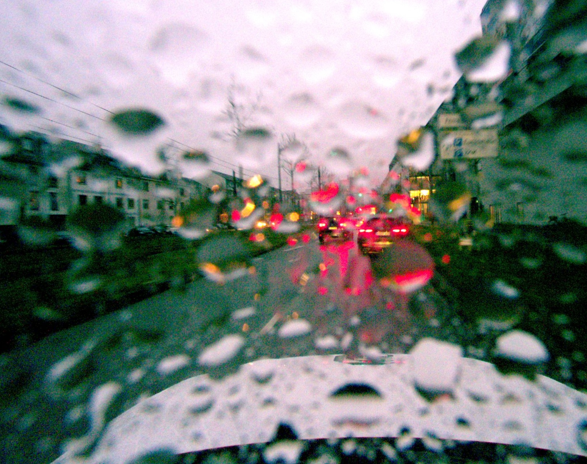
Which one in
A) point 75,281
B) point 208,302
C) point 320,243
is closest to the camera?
point 208,302

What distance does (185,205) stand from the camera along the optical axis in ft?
274

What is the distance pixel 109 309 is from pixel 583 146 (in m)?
26.6

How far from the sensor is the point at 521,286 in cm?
586

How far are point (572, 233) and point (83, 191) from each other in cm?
5764

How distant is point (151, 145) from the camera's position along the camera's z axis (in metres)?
33.2

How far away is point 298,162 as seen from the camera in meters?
31.7

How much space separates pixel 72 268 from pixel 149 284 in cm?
585

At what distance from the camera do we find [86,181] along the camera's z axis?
2198 inches

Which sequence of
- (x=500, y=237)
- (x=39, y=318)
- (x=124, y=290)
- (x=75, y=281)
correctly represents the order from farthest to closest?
(x=500, y=237) → (x=75, y=281) → (x=124, y=290) → (x=39, y=318)

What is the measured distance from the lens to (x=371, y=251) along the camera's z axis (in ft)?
40.0

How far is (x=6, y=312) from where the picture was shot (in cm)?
645

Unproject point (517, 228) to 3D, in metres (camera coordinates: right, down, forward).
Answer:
(7.35, -0.07, 10.84)

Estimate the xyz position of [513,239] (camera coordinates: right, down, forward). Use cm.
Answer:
(932, 36, 1405)

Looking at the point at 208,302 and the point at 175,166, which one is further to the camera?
the point at 175,166

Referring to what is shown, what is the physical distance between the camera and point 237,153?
18.6 meters

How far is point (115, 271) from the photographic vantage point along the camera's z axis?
36.2 feet

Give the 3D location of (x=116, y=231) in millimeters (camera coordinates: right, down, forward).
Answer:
(-18263, -147, 42999)

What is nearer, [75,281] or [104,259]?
[75,281]

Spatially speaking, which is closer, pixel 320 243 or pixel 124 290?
pixel 124 290

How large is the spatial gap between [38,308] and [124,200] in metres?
61.4

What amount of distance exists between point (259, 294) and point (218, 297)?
80cm

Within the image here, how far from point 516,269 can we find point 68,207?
56243 mm
